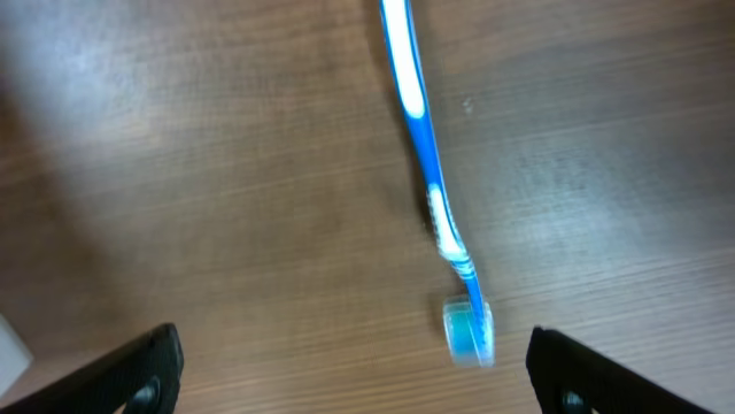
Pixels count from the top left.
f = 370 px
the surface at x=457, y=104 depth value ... 14.6 centimeters
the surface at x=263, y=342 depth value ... 20.2 centimeters
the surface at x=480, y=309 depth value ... 18.5 centimeters
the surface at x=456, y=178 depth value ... 16.1 centimeters
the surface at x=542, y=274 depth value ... 18.9 centimeters
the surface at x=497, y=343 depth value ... 21.2 centimeters
